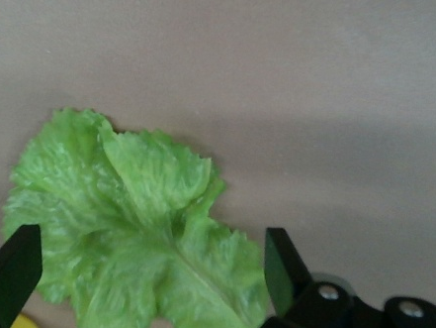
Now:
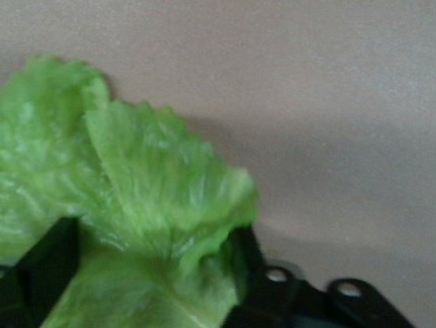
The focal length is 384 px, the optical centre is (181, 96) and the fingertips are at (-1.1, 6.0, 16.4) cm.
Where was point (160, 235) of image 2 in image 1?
[164, 218]
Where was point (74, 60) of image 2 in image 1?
[87, 109]
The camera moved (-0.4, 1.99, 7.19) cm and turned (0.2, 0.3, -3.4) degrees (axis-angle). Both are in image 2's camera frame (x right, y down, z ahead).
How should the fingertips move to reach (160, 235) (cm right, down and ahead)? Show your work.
Same point in image 1: (164, 218)
Lens distortion: small, but the parallax is too slight for a reliable depth
Estimated depth ≈ 13.2 cm
Right of the camera = (x - centre x) · depth / focal length = (160 - 181) · 13.2 / 384 = -0.7 cm
Down from the camera = (y - centre y) · depth / focal length = (235 - 96) · 13.2 / 384 = 4.8 cm
Offset = (right, down, depth) - fingertips = (-0.7, 4.8, 13.2) - (-1.1, 6.0, 16.4) = (0.4, -1.2, -3.2) cm
Between the fingers? maybe
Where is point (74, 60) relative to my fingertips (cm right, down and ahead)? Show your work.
Same point in image 1: (87, 109)
Lens distortion: small
Without the rotation = (87, 109) rotated by (-0.2, -0.3, 3.4) degrees = (84, 105)
Parallax in y = 105 - 60 = 45 px
Pixels from centre = 105 - 96 = 9 px
Depth = (focal length · move down - pixels from centre · move ahead) / parallax = (384 · 1.99 - 9 · 7.19) / 45 = (764.16 - 64.71) / 45 = 699.45 / 45 = 15.5 cm
Right of the camera = (x - centre x) · depth / focal length = (74 - 181) · 15.5 / 384 = -4.3 cm
Down from the camera = (y - centre y) · depth / focal length = (60 - 96) · 15.5 / 384 = -1.5 cm
Offset = (right, down, depth) - fingertips = (-4.3, -1.5, 15.5) - (-1.1, 6.0, 16.4) = (-3.2, -7.5, -0.9) cm
Between the fingers? no
